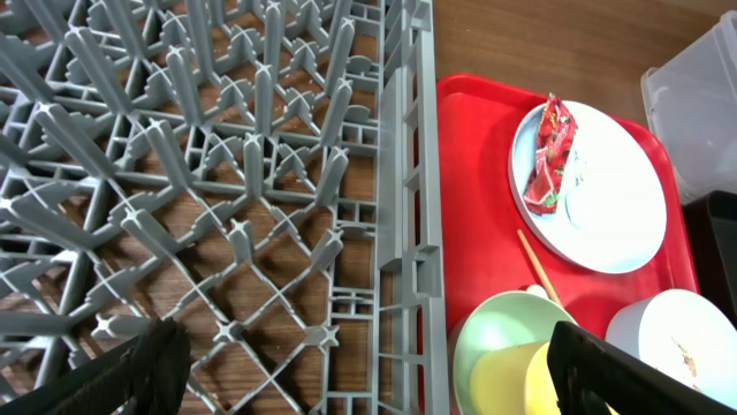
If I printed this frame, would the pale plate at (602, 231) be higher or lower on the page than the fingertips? Higher
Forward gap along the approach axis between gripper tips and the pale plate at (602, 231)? Approximately 25.6cm
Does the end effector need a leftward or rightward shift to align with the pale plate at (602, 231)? Right
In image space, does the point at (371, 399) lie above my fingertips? No
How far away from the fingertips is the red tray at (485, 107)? Approximately 34.9cm
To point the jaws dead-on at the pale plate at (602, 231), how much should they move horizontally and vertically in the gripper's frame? Right 23.6cm, down 11.3cm
